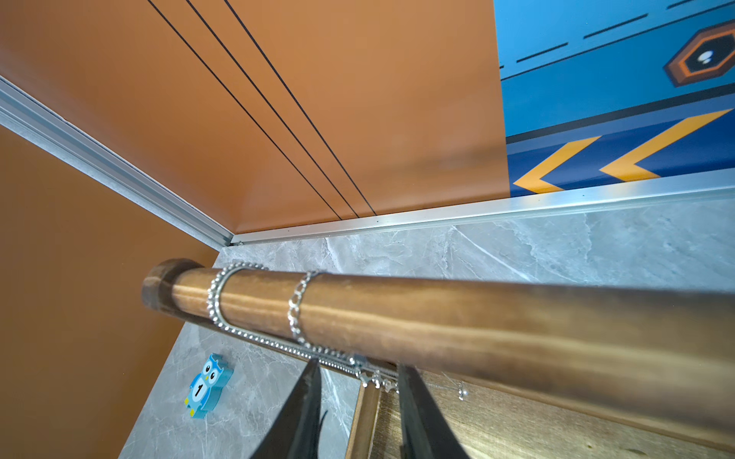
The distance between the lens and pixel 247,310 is 8 centimeters.
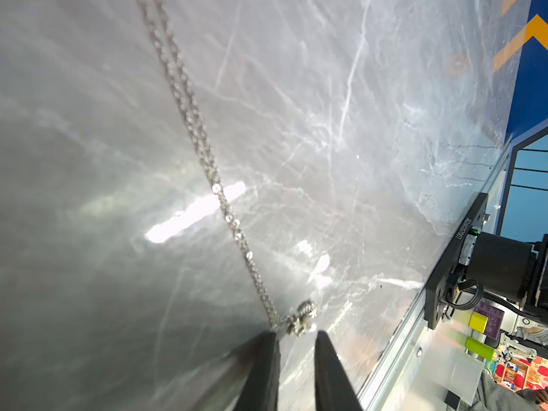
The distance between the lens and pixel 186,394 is 8 centimeters.
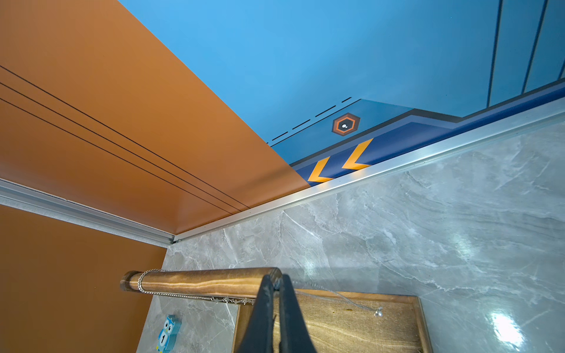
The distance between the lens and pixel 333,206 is 40 centimeters.
